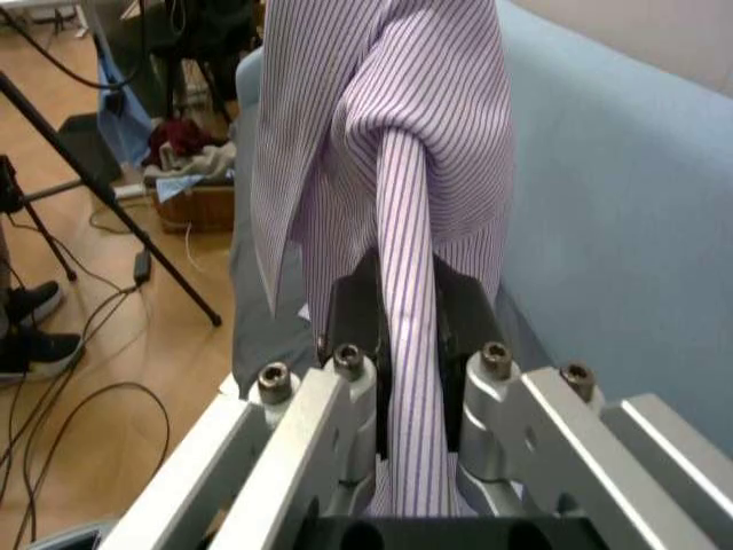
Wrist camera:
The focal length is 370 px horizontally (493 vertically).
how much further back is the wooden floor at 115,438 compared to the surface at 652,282 57.0 cm.
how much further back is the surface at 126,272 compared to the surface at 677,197 102.2 cm.
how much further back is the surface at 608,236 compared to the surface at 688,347 9.5 cm.
